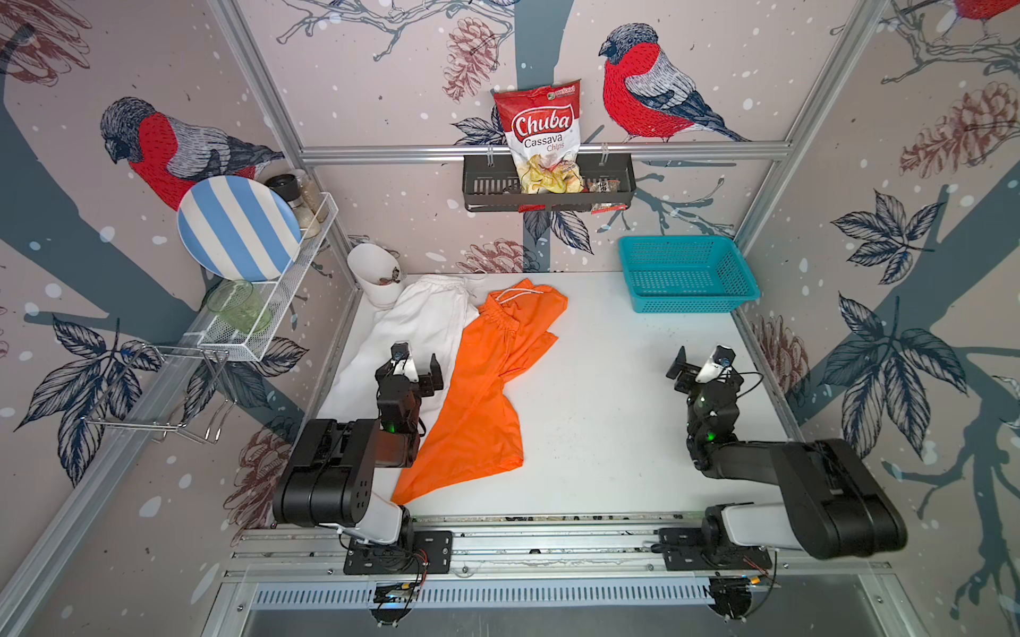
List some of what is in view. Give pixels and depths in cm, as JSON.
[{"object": "teal plastic basket", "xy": [664, 274], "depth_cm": 123.5}, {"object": "white ceramic cup", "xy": [379, 273], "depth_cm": 116.5}, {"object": "small snack packet", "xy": [596, 185], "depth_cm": 92.4}, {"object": "green glass bowl", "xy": [236, 301], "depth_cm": 70.4}, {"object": "blue white striped plate", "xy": [238, 227], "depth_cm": 73.5}, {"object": "dark lid spice jar", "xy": [289, 186], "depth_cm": 80.4}]
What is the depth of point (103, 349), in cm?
53.8
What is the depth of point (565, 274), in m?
1.27
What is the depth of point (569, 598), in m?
0.71
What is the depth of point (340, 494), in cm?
44.6
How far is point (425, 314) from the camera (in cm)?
105.3
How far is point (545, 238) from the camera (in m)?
1.21
